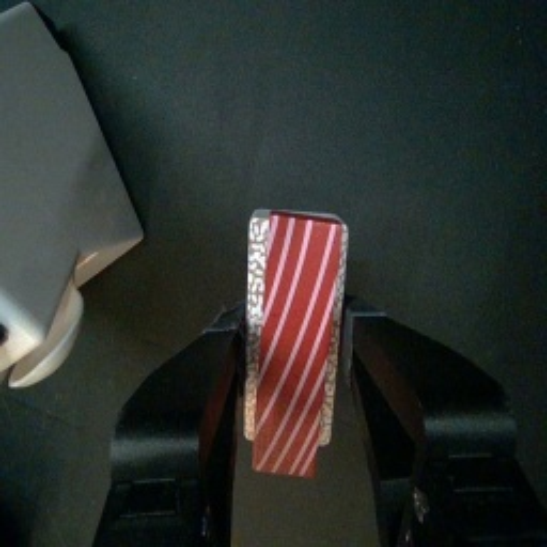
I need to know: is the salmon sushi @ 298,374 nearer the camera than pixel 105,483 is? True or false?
True.
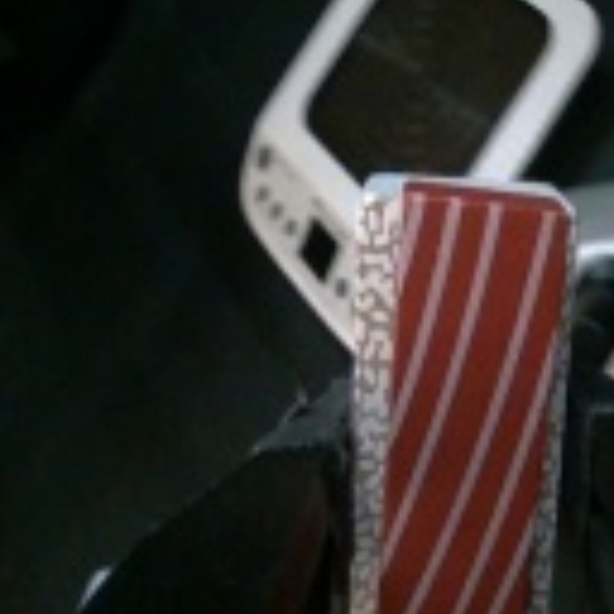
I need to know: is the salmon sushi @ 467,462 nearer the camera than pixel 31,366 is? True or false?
True.
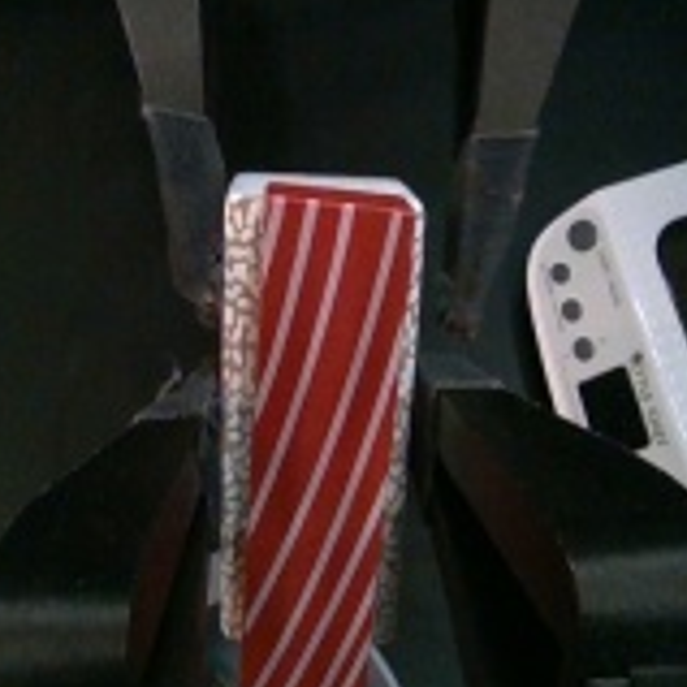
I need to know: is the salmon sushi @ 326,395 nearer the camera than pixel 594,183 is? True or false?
True.
